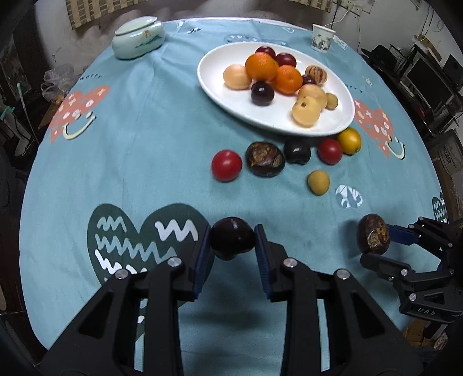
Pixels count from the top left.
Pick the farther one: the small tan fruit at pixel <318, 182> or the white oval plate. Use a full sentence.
Of the small tan fruit at pixel <318, 182> and the white oval plate, the more distant from the viewpoint is the white oval plate.
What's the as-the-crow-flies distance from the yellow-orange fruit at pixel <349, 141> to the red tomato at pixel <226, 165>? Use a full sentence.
Going straight from the yellow-orange fruit at pixel <349, 141> to the red tomato covers 16.4 centimeters.
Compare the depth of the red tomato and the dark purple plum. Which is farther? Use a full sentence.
Seen from the camera, of the red tomato and the dark purple plum the further one is the red tomato.
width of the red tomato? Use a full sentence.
Edge to edge, the red tomato spans 3.1 centimeters.
